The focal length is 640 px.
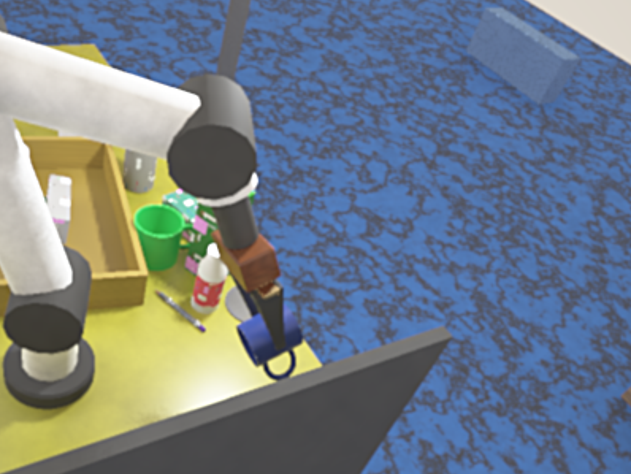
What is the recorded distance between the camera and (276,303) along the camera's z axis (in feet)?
2.746

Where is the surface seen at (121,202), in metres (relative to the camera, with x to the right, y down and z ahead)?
(-0.357, -0.065, 1.157)

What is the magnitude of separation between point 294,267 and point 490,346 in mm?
737

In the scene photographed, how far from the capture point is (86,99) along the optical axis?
0.630m

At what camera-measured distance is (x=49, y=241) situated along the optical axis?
739 millimetres

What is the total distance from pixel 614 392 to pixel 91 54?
2.004 metres

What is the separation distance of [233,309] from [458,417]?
1147mm

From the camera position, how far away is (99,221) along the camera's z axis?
119.9 centimetres

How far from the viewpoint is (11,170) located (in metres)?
0.656

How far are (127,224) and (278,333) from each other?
0.399 metres

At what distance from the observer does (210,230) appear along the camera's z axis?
1.091 metres

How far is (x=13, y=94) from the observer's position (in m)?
0.598

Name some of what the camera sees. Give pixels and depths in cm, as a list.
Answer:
- mug (267,344): 89.5 cm
- box (59,205): 104.1 cm
- bottle (210,282): 105.6 cm

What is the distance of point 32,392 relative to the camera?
851 mm

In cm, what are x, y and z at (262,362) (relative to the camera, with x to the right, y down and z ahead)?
(-7.5, 17.8, 90.3)
